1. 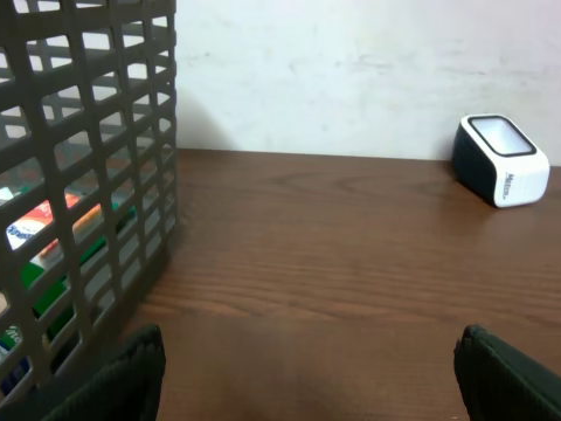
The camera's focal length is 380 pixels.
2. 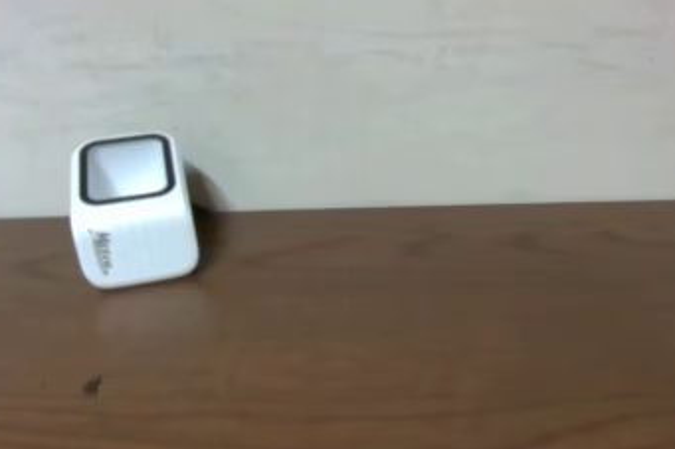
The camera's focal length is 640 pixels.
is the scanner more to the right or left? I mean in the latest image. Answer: Left.
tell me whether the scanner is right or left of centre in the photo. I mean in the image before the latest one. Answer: Right.
